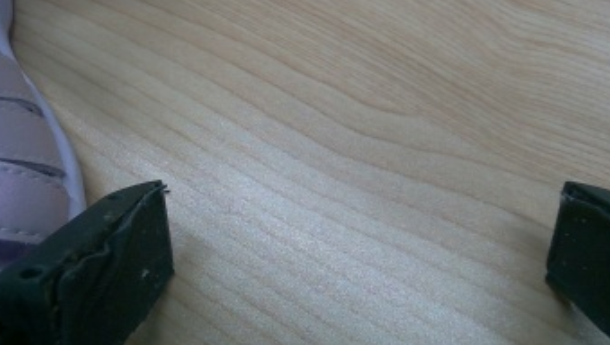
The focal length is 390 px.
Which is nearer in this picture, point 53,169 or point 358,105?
point 53,169

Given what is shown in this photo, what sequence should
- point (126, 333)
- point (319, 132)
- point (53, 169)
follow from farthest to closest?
point (319, 132), point (53, 169), point (126, 333)

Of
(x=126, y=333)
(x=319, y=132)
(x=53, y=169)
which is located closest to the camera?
(x=126, y=333)

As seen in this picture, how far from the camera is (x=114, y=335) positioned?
0.07m

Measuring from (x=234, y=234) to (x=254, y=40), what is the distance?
0.07 meters

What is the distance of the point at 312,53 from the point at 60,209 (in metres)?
0.08

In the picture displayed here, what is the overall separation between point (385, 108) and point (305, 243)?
0.05 meters

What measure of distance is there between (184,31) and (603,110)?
134 mm

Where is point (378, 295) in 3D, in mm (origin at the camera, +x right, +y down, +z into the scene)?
(18, 29, 92)

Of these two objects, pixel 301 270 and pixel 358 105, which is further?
pixel 358 105

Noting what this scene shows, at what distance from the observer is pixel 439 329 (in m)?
0.09

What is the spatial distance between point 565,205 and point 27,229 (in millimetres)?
106

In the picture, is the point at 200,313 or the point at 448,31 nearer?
the point at 200,313

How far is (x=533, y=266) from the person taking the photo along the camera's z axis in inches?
3.64

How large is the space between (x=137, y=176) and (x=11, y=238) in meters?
0.04

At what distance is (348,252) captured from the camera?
9.7cm

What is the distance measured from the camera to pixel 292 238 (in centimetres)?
9.9

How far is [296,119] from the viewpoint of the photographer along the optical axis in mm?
115

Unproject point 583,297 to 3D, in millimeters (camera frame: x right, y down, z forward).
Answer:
(55, 25, 74)

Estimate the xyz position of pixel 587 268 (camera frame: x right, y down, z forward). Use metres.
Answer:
(0.054, 0.019, 0.072)

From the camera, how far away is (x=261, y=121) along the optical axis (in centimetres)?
11.5

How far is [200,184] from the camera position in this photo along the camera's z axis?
0.353 ft

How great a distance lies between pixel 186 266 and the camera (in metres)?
0.10
